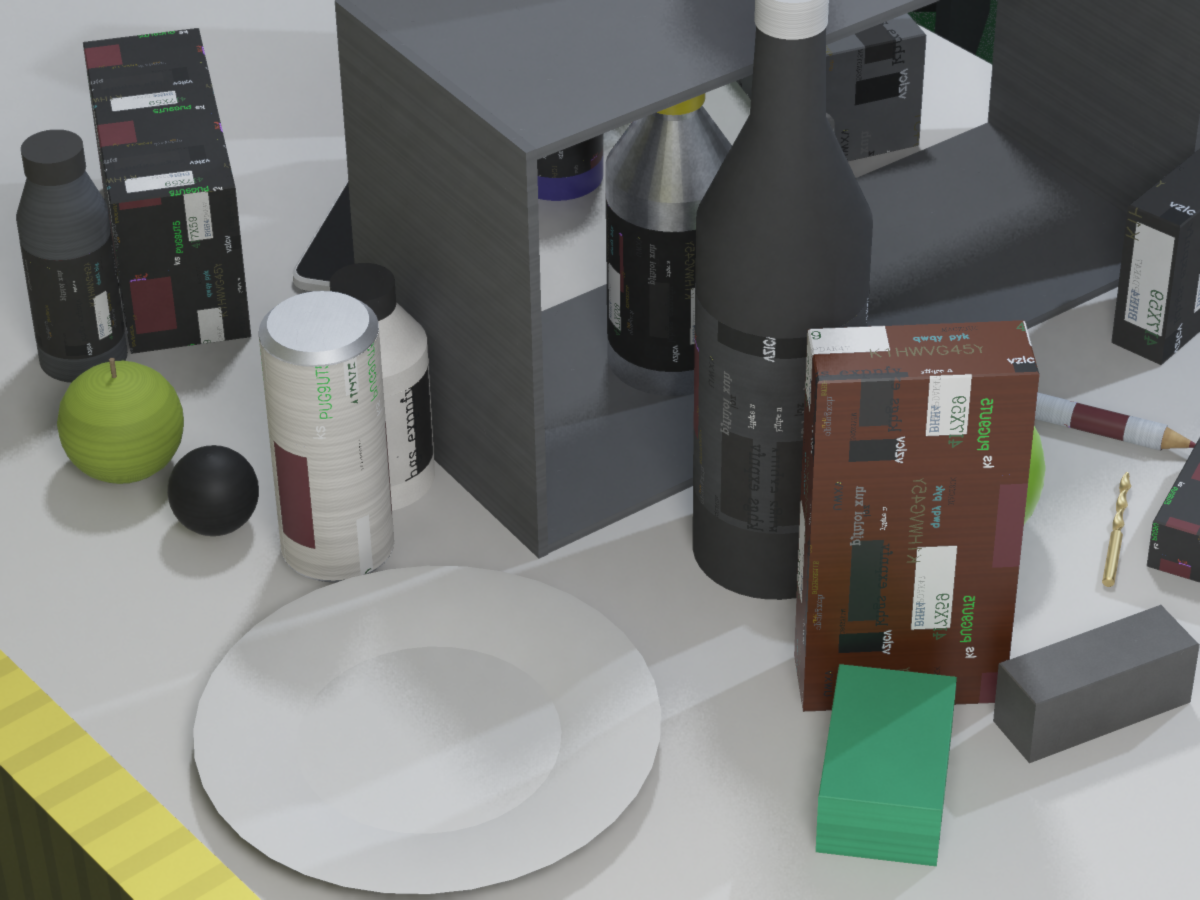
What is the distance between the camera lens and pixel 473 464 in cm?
140.8

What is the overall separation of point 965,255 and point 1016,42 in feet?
0.440

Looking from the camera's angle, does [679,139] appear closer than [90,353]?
Yes

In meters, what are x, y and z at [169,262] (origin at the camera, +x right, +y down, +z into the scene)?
(-0.215, -0.094, 1.483)

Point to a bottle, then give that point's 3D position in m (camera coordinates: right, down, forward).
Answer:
(68,258), at (-0.259, -0.093, 1.447)

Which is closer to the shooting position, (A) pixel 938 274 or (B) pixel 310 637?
(B) pixel 310 637

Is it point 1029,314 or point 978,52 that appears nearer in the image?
point 1029,314

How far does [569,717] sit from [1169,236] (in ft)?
1.301

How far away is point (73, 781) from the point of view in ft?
2.137

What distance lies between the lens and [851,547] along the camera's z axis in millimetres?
1246

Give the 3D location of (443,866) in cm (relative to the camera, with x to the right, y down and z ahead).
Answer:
(-6.4, 17.1, 122.0)

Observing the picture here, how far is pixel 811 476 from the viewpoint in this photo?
122.7cm

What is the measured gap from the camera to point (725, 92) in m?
1.700

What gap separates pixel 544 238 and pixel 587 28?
27.8 centimetres

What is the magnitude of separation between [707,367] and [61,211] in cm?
34.5

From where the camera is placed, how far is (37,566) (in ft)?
4.549

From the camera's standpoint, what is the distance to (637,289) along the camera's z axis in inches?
56.61

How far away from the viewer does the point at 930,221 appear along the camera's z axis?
1.588 meters
